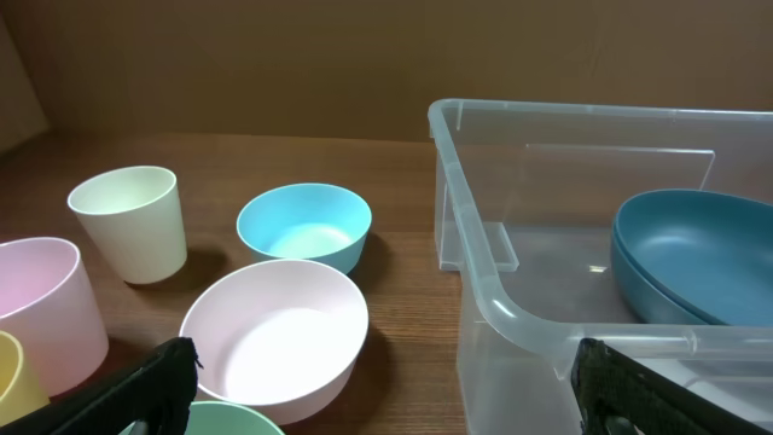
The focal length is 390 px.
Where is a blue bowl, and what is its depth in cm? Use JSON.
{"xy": [304, 222], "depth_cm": 42.1}
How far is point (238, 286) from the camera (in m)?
0.293
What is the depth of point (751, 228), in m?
0.351
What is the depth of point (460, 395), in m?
0.265
